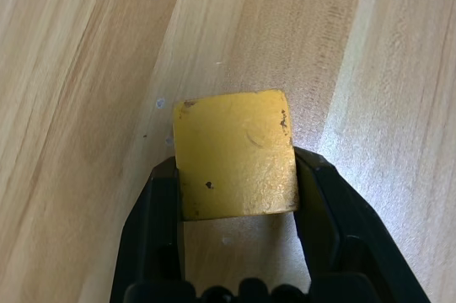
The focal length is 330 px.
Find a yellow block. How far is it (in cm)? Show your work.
Location: (238, 157)
Endpoints: (228, 95), (241, 215)
Span in the image = √((241 - 228)² + (215 - 95)²) = 121 px
Physical span ≈ 4.0 cm
Depth = focal length × physical span / span in the image = 330 × 4.0 / 121 = 10.9 cm
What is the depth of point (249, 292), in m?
0.06
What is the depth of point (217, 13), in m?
0.15
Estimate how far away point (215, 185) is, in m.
0.11
